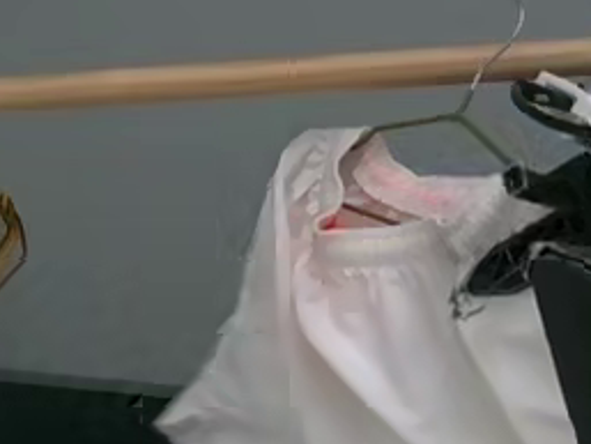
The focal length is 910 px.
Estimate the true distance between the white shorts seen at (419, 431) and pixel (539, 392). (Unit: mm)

approx. 80 mm

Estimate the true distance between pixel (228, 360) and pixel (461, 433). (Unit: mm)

approx. 170 mm

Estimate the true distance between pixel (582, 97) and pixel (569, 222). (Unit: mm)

approx. 65 mm

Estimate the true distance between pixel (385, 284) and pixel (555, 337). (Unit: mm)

approx. 475 mm

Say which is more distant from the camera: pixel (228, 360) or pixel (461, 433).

pixel (228, 360)

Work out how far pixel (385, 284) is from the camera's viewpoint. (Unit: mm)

approx. 585 mm

